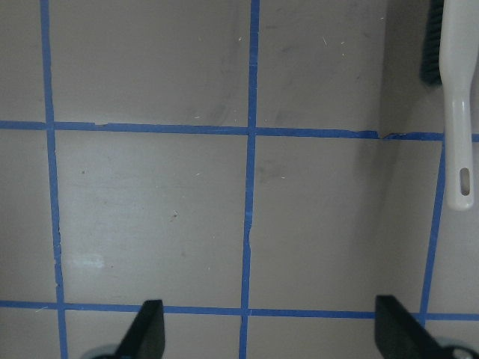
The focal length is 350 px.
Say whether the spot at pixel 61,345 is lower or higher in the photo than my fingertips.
Lower.

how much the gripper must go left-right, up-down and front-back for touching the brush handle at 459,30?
20.6 cm to the right, 18.9 cm up, 20.9 cm forward.

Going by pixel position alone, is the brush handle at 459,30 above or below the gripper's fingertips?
Above.

